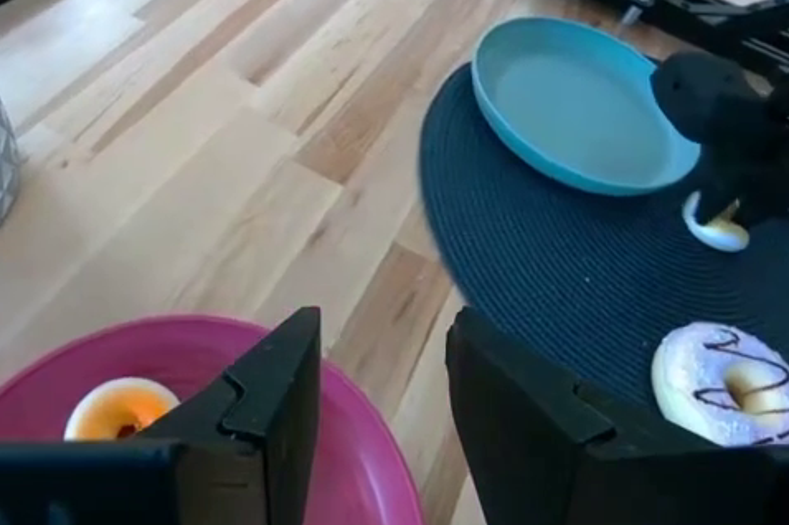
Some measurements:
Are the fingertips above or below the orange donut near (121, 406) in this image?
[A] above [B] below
[A]
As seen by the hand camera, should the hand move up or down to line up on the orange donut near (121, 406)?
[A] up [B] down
[B]
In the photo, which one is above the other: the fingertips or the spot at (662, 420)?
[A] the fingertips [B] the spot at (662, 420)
[A]
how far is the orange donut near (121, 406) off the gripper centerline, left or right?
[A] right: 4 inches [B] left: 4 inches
[B]
